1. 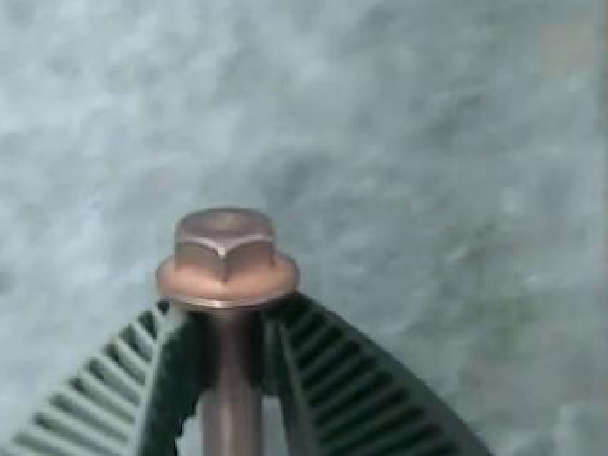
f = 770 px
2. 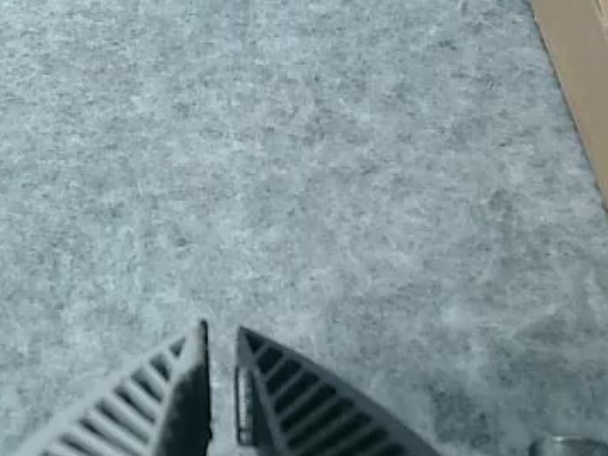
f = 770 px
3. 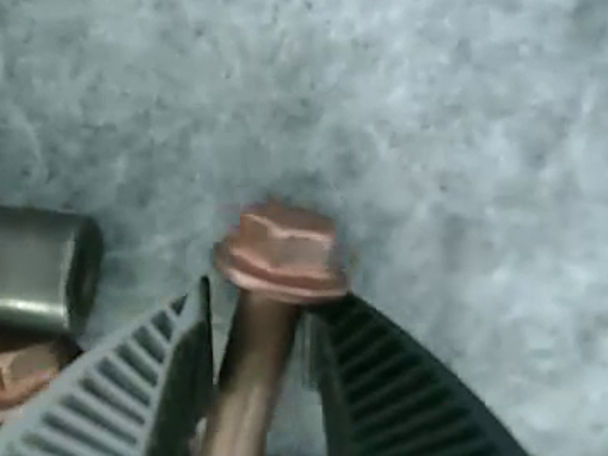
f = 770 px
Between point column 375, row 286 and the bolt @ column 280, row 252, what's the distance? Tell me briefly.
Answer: Roughly 19 mm.
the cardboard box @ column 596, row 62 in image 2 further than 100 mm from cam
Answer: yes
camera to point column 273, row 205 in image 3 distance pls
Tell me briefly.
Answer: Somewhere near 108 mm.
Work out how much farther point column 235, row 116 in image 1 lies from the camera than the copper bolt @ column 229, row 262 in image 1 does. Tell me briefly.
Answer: Looks like 44 mm.
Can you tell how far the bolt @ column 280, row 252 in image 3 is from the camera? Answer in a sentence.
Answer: I'd say 101 mm.
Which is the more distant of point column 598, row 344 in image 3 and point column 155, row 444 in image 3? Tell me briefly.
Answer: Probably point column 598, row 344 in image 3.
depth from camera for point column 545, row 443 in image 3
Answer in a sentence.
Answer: It's 123 mm away.
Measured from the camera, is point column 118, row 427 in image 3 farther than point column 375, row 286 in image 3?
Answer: no
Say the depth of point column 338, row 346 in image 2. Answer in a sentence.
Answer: Its depth is about 195 mm.
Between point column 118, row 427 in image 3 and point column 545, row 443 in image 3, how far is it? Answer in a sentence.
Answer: It comes to 70 mm.
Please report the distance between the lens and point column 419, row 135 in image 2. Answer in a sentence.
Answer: It's about 227 mm away.
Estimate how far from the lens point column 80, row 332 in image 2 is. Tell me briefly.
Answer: About 197 mm.
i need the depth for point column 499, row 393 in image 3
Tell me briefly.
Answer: Roughly 120 mm from the viewpoint.
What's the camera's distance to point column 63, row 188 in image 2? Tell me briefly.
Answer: Looks like 217 mm.
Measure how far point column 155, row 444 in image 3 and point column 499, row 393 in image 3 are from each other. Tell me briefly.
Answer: About 56 mm apart.
